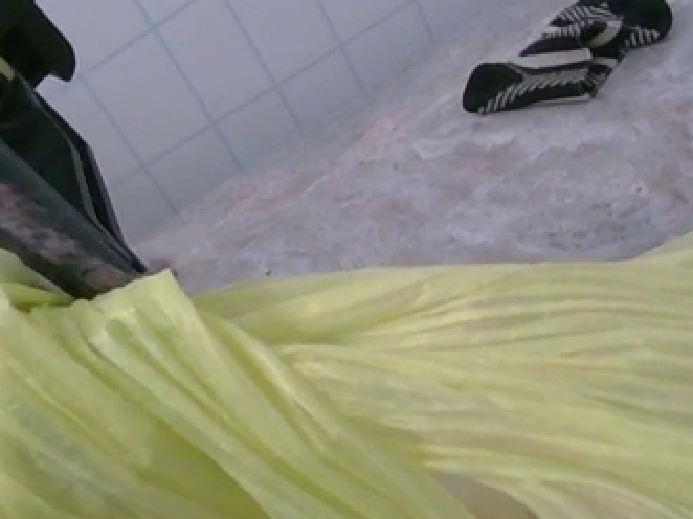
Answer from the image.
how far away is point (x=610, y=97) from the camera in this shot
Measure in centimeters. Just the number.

55.4

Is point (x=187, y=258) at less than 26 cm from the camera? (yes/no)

no

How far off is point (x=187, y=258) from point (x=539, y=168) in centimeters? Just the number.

27.5

